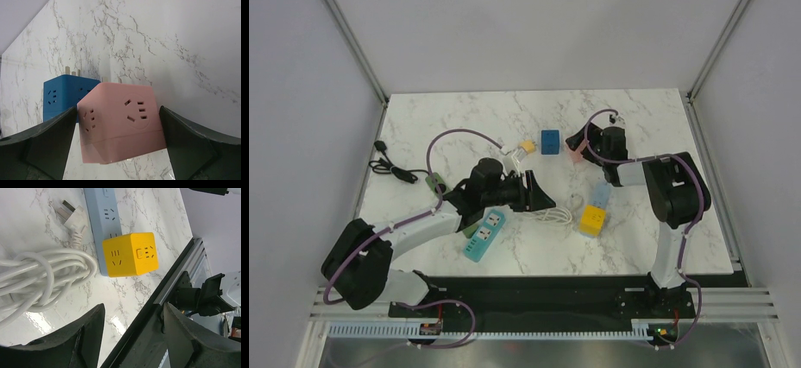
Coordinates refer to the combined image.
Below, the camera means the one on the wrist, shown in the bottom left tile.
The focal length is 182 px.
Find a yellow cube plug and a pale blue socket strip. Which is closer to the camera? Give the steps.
Yellow cube plug: at (130, 254), depth: about 24.9 cm
Pale blue socket strip: at (103, 202), depth: about 28.2 cm
Depths: 24.9 < 28.2
Closer: yellow cube plug
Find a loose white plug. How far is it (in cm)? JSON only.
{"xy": [72, 215], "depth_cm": 23.7}
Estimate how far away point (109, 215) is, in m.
0.292
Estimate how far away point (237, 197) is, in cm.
55.4
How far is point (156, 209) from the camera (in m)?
0.452
